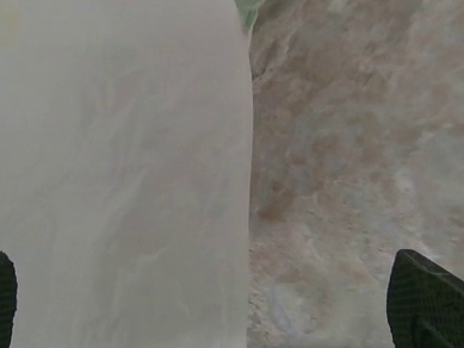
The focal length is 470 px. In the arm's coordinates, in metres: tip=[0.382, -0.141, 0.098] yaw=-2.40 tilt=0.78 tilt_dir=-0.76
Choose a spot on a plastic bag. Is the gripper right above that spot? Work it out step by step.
Plastic bag: at (33, 95)
Spot straight below the gripper: (216, 268)
Offset right in the image ≈ -0.082 m
Offset up in the image ≈ 0.074 m
Image right, in the arm's axes = (cos(yaw), sin(yaw)) = (cos(-2.40), sin(-2.40)) = (-0.737, -0.675)
Image up, in the arm's axes = (-sin(yaw), cos(yaw)) = (0.675, -0.737)
Move = offset right × image right + offset up × image up = -0.082 × (-0.737, -0.675) + 0.074 × (0.675, -0.737) = (0.110, 0.001) m
New position = tip + move = (0.382, -0.141) + (0.110, 0.001) = (0.492, -0.140) m
Distance to move = √(0.110² + 0.001²) = 0.110 m
Lined up (within 0.02 m)? 0.110 ≥ 0.02, so no
